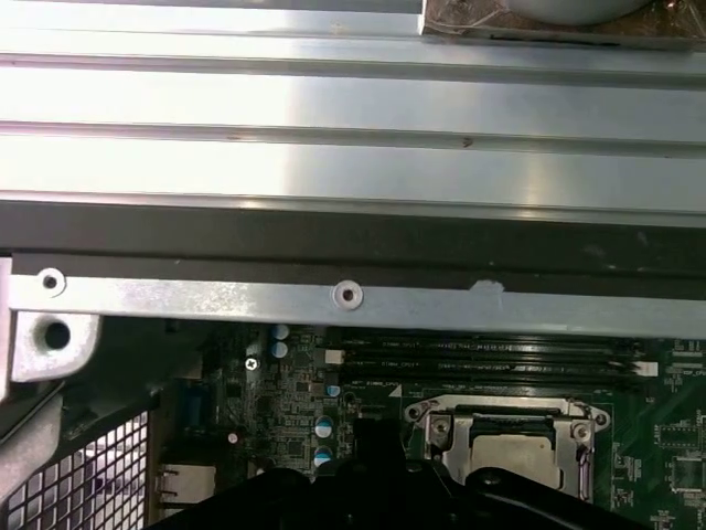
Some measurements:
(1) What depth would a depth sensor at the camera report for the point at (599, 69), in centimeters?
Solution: approx. 25.1 cm
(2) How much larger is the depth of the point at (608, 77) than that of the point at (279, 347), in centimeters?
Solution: approx. 4.0 cm
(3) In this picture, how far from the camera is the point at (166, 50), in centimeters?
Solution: approx. 25.1 cm
